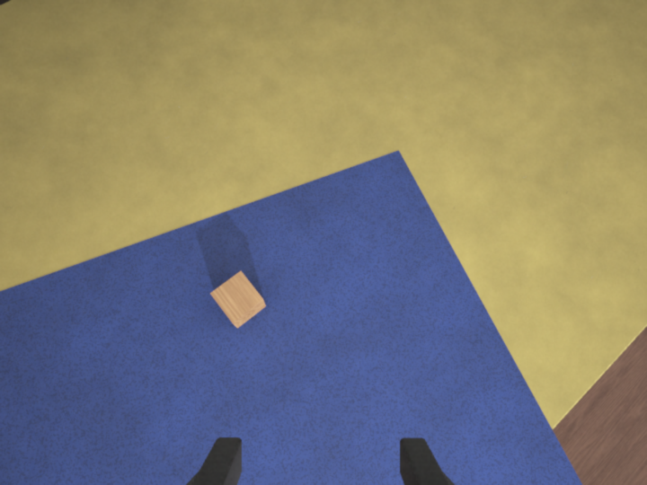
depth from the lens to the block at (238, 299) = 0.372 m
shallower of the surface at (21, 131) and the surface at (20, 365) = the surface at (20, 365)
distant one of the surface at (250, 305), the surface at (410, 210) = the surface at (410, 210)
